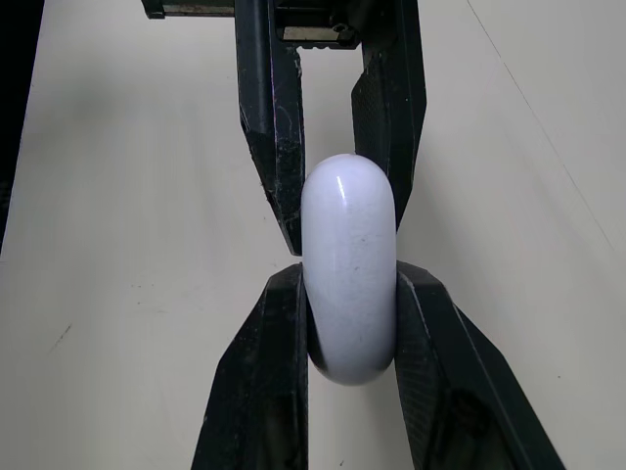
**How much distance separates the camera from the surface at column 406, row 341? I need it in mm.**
73 mm

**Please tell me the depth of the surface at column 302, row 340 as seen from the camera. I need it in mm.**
67 mm

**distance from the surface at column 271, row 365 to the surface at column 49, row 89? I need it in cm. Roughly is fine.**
32 cm

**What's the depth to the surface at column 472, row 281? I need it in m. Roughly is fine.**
0.23 m

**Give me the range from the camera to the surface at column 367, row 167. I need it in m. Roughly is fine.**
0.08 m

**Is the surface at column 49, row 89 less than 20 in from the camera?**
Yes

